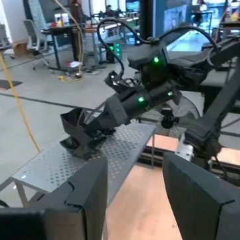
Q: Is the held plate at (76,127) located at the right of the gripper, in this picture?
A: no
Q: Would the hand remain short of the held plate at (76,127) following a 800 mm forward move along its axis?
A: no
